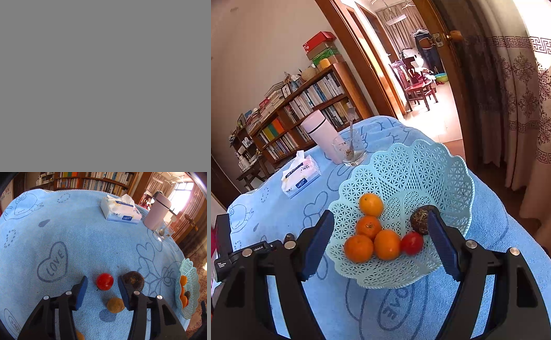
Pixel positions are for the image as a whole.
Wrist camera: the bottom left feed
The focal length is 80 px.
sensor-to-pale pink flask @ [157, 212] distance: 20.3 cm
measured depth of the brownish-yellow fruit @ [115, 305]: 9.6 cm
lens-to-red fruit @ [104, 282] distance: 11.0 cm
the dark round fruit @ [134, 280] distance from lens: 11.9 cm
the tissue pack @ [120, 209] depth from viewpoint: 19.3 cm
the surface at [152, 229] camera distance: 26.3 cm
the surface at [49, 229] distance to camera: 14.7 cm
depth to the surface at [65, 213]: 18.6 cm
